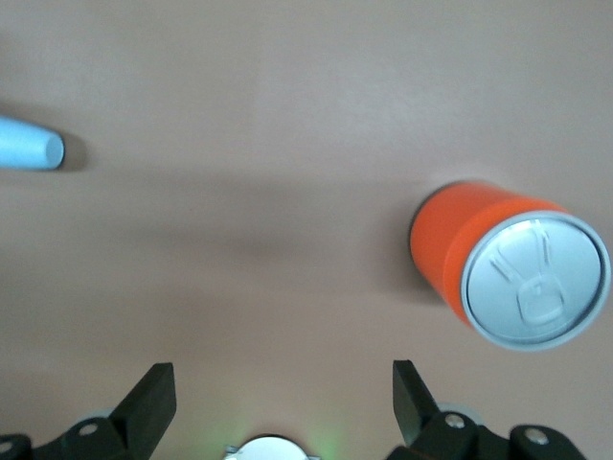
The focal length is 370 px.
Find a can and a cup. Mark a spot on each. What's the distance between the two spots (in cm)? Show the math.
Can: at (507, 269), depth ≈ 41.0 cm
Cup: at (29, 149), depth ≈ 53.3 cm
Difference in the image plane ≈ 64.7 cm
Depth difference = 53.3 − 41.0 = 12.3 cm
Total distance = √(difference in the image plane² + depth difference²) = √(64.7² + 12.3²) = 65.9 cm
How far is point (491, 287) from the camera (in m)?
0.42
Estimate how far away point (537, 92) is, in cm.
54.7
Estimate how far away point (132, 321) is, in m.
0.66
